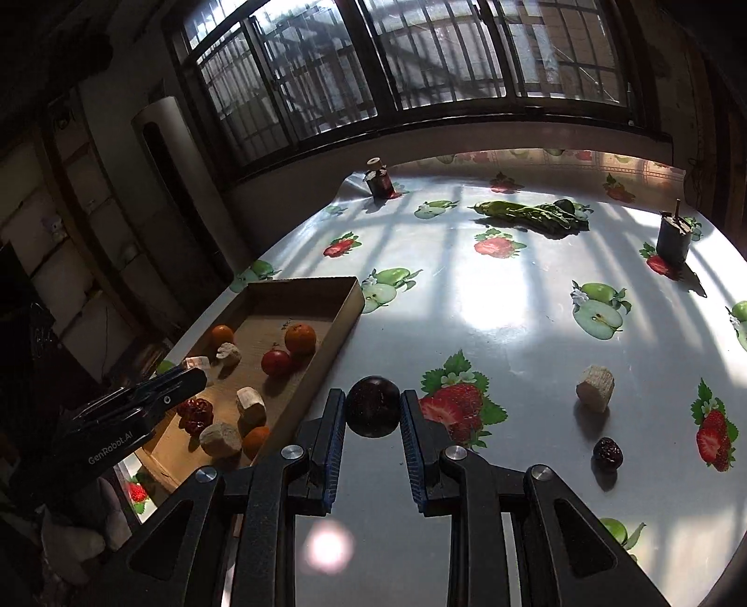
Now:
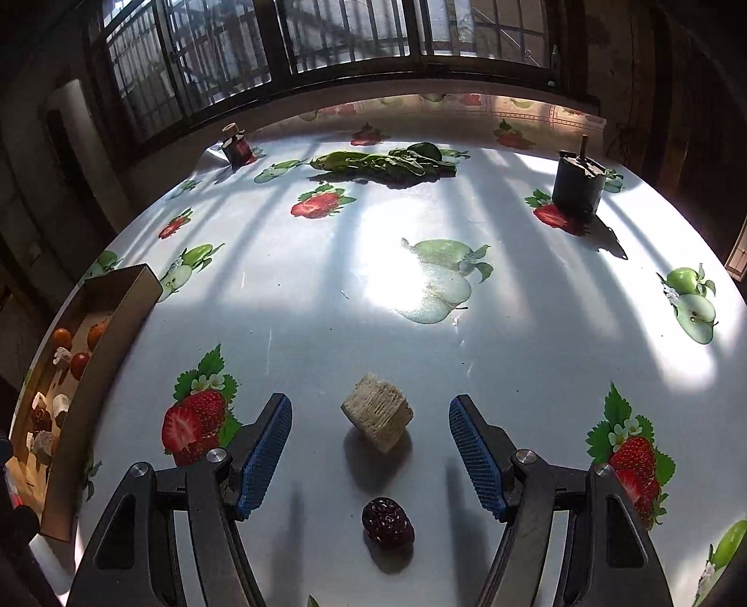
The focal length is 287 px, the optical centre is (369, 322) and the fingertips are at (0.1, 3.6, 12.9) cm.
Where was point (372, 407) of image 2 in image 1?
[602, 380]
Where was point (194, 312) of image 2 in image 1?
[419, 324]
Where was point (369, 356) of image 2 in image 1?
[577, 359]
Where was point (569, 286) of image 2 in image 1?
[674, 317]
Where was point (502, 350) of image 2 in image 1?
[645, 357]
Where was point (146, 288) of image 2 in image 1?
[357, 299]
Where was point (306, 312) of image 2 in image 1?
[527, 329]
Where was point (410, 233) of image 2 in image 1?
[576, 277]
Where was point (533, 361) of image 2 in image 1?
[661, 363]
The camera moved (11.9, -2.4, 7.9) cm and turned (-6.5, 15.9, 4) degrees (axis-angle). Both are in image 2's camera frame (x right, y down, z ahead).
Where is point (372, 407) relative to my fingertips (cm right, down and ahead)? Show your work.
Match in image 1: (602, 380)
Lens distortion: too large to triangulate
Estimated depth: about 11.8 cm
Right of the camera = (x - centre x) * depth / focal length = (372 - 369) * 11.8 / 287 = 0.1 cm
Down from the camera = (y - centre y) * depth / focal length = (407 - 322) * 11.8 / 287 = 3.5 cm
Offset = (right, down, depth) - fingertips = (0.1, 3.5, 11.8) - (0.1, 3.6, 12.9) = (0.0, -0.1, -1.1) cm
Between the fingers? yes
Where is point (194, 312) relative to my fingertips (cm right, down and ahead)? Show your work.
Match in image 1: (419, 324)
Lens distortion: too large to triangulate
Estimated depth: about 21.5 cm
Right of the camera: about -15.1 cm
Down from the camera: about -0.9 cm
Offset = (right, down, depth) - fingertips = (-15.1, -0.9, 21.5) - (0.1, 3.6, 12.9) = (-15.2, -4.5, 8.6) cm
Between the fingers? no
